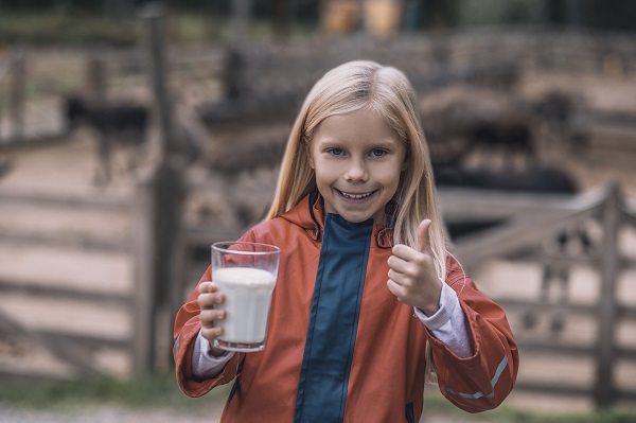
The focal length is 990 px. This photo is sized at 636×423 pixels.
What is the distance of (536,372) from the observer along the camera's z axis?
757 centimetres

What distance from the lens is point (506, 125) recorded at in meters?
16.6

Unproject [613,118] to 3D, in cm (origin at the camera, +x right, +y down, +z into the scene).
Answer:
(607, -192, 2038)

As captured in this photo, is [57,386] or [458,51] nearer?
[57,386]

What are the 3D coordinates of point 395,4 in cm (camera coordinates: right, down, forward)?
(292, -774, 3709)

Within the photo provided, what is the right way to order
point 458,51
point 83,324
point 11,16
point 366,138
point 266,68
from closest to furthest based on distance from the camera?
point 366,138
point 83,324
point 266,68
point 458,51
point 11,16

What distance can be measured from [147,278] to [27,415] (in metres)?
1.16

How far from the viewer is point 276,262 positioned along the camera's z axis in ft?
6.04

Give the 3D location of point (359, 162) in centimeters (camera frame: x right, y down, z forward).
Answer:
(8, -9, 192)

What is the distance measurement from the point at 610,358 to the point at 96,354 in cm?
381

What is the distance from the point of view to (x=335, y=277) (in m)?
1.93

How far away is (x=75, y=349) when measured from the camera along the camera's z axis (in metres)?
6.56

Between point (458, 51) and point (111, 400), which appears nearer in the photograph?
point (111, 400)

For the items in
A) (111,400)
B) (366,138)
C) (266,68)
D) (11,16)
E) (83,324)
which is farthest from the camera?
(11,16)

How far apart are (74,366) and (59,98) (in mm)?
18027

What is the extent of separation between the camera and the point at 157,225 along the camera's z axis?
6453mm

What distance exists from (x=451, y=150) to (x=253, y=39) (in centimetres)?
2984

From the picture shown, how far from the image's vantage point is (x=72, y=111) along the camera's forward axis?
16.9 m

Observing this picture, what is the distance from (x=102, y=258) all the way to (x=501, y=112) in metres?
8.23

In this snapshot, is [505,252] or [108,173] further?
[108,173]

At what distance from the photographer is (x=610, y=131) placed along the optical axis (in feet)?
65.7

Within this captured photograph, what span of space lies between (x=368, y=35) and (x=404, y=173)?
30.0 meters

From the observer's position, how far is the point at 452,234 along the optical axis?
8148 millimetres
